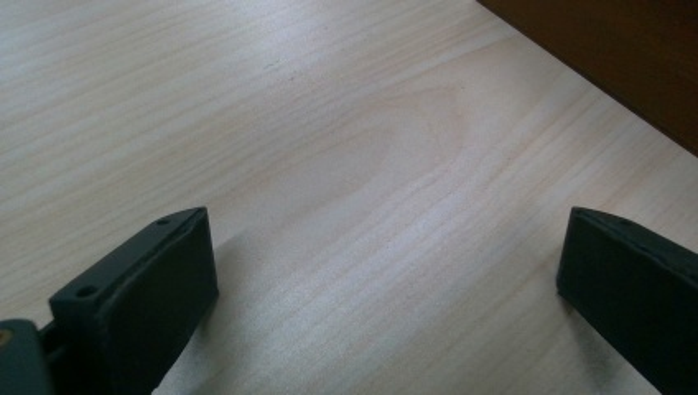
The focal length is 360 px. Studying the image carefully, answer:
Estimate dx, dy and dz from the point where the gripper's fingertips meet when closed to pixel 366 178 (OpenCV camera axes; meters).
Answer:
(-0.004, -0.014, 0.001)

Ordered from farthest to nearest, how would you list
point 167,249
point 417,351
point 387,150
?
point 387,150
point 417,351
point 167,249

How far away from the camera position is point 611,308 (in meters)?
0.072

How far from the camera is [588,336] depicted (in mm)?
83

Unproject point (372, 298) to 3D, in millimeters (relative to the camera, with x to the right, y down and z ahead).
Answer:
(6, 27, 97)

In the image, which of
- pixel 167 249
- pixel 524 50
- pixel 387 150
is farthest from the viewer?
pixel 524 50

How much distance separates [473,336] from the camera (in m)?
0.093

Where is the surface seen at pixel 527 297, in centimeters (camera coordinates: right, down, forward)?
(4.9, 2.7, 9.7)

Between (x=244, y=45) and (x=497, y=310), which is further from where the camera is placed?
(x=244, y=45)

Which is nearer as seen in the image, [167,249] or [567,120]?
[167,249]

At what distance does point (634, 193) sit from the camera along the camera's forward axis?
110 mm

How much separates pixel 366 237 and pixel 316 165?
0.029 metres

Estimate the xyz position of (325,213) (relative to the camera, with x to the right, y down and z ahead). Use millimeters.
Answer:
(-7, 5, 109)

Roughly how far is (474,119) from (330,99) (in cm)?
5.1

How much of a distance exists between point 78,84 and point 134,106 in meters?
0.027

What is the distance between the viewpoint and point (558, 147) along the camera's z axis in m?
0.118

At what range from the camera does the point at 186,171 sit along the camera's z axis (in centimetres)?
11.6

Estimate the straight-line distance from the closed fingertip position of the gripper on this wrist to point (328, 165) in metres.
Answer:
0.024

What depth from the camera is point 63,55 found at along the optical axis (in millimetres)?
141

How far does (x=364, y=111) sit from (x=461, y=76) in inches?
1.57

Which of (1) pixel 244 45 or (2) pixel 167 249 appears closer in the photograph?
(2) pixel 167 249

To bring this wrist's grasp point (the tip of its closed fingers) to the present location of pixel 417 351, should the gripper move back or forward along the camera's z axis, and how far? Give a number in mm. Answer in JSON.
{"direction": "back", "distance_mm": 22}

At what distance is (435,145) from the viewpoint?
0.119m

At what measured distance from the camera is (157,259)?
0.063 m

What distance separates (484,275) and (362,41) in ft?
0.325

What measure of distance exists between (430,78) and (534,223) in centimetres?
6.4

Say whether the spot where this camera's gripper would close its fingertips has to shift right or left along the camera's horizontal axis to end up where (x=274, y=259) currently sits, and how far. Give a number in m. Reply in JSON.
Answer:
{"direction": "left", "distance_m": 0.031}
